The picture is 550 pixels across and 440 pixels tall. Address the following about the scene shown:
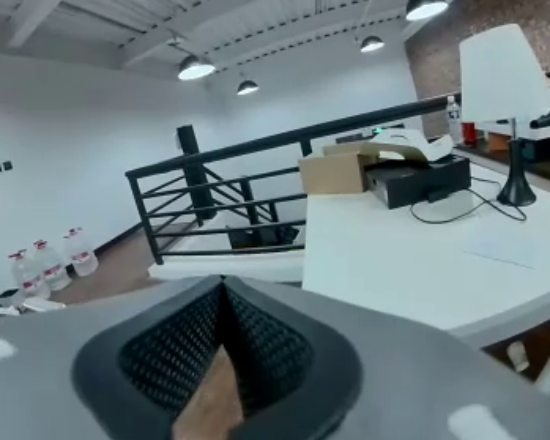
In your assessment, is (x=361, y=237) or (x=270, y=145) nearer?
(x=361, y=237)

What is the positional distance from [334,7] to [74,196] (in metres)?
5.42

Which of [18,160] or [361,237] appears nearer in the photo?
[361,237]

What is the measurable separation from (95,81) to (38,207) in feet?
6.29

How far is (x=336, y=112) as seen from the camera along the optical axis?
16.354 ft

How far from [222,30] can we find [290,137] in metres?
3.56

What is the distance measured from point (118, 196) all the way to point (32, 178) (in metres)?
1.28

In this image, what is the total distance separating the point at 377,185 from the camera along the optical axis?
0.68 metres

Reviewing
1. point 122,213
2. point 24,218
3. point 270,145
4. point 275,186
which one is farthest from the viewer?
point 275,186

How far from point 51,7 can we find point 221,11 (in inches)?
82.05

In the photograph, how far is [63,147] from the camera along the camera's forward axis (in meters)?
2.05

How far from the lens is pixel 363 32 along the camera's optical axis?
4212 mm

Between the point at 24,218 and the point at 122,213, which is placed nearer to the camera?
the point at 24,218

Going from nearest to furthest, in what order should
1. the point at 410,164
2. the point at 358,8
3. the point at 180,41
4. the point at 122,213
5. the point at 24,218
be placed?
1. the point at 410,164
2. the point at 24,218
3. the point at 180,41
4. the point at 122,213
5. the point at 358,8

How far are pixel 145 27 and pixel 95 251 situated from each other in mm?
3299

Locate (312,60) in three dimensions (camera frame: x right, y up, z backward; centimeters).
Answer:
(97.7, 343.4, -453.9)

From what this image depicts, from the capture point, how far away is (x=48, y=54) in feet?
5.09

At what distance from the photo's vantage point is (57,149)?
1.97 meters

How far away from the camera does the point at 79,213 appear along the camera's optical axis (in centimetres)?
235.6

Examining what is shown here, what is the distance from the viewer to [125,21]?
79.24 inches

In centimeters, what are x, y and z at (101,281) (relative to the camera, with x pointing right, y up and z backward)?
(-159.5, -67.5, -194.3)

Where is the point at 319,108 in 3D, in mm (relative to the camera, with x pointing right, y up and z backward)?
(1062, 2435, -4953)

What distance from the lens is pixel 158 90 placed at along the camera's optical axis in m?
3.66
